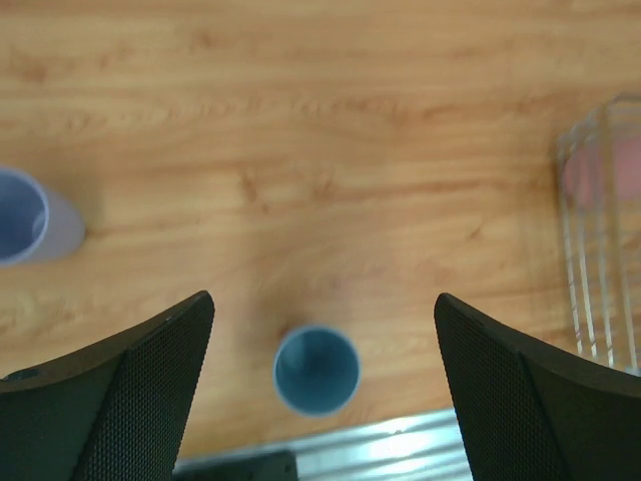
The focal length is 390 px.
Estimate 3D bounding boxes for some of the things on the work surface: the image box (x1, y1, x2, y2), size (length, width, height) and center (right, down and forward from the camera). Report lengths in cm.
1. teal cup: [272, 326, 361, 417], [7.8, 6.4, 9.9], [-0.8, 12.6, 39.3] cm

